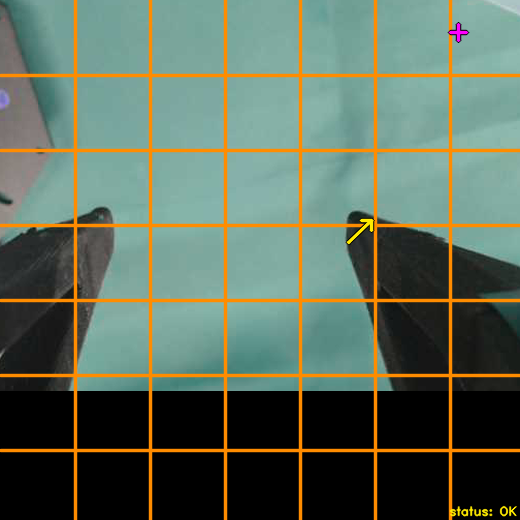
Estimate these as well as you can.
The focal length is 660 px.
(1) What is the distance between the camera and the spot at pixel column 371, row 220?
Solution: The spot at pixel column 371, row 220 appears at a camera distance of 15.1 centimetres.
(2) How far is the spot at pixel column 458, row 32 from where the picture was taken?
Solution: The distance between the lens and the spot at pixel column 458, row 32 is 41.2 centimetres.
